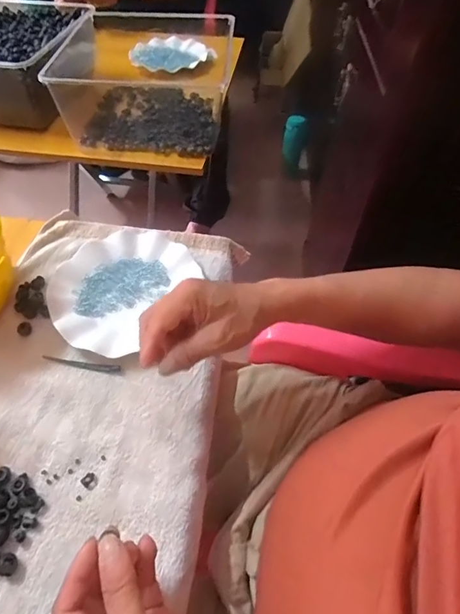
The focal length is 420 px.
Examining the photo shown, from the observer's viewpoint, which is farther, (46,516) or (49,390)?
(49,390)

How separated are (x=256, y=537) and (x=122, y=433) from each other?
160 mm

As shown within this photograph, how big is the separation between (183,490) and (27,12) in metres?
0.962

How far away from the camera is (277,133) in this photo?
1.547 metres

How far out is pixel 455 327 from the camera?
0.446 meters

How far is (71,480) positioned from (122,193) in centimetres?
115.5

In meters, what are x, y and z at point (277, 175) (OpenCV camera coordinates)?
(0.188, -0.526, 1.640)

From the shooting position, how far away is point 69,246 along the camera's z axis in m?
0.572

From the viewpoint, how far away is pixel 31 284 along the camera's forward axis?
52.7 cm

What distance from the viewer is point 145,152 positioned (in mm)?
720

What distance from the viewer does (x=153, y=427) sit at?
1.436 feet

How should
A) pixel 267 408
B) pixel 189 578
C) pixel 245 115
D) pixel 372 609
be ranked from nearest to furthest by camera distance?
pixel 372 609 < pixel 189 578 < pixel 267 408 < pixel 245 115

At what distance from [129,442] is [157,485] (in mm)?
48

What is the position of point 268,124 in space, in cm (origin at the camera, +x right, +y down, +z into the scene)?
(14.6, -69.2, 152.8)

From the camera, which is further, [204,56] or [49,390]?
[204,56]

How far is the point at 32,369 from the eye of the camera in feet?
1.538

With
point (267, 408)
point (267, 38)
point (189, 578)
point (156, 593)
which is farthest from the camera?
point (267, 38)

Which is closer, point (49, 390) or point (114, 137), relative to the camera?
point (49, 390)

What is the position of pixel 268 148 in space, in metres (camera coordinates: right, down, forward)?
(0.150, -0.623, 1.593)

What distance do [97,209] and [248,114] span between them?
2.190ft

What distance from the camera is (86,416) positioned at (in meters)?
0.444

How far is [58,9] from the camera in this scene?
795 mm

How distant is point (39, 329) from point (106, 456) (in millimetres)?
175
